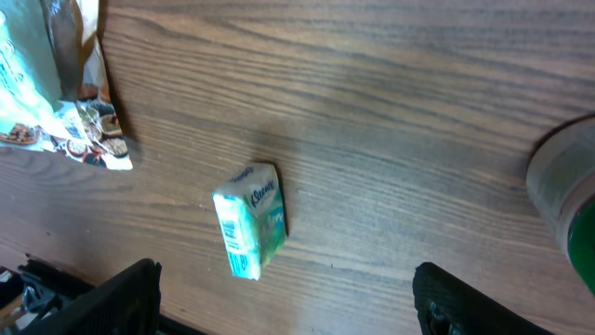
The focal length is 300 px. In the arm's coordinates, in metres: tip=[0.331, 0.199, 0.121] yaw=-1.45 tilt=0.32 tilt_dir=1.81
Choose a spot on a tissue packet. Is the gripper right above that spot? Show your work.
Tissue packet: pixel (248, 198)
Spot straight below the gripper: (354, 137)
Offset right in the image ≈ -0.060 m
Offset up in the image ≈ -0.036 m
Image right, in the arm's axes = (cos(yaw), sin(yaw)) = (cos(-1.45), sin(-1.45)) = (0.121, -0.993)
Image up, in the arm's axes = (-sin(yaw), cos(yaw)) = (0.993, 0.121)
Move = offset right × image right + offset up × image up = -0.060 × (0.121, -0.993) + (-0.036) × (0.993, 0.121) = (-0.043, 0.055) m
Goal = tip + move = (0.331, 0.199) + (-0.043, 0.055) = (0.288, 0.254) m
Distance to move = √((-0.043)² + 0.055²) = 0.070 m
Lined up (within 0.02 m)? 0.070 ≥ 0.02, so no
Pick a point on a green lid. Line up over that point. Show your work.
Green lid: pixel (581, 240)
Spot straight below the gripper: (354, 137)
Offset right in the image ≈ 0.101 m
Offset up in the image ≈ -0.007 m
Image right, in the arm's axes = (cos(yaw), sin(yaw)) = (cos(-1.45), sin(-1.45)) = (0.121, -0.993)
Image up, in the arm's axes = (-sin(yaw), cos(yaw)) = (0.993, 0.121)
Move = offset right × image right + offset up × image up = 0.101 × (0.121, -0.993) + (-0.007) × (0.993, 0.121) = (0.005, -0.101) m
Goal = tip + move = (0.331, 0.199) + (0.005, -0.101) = (0.336, 0.098) m
Distance to move = √(0.005² + (-0.101)²) = 0.101 m
Lined up before the move (within 0.02 m)? 0.101 ≥ 0.02, so no
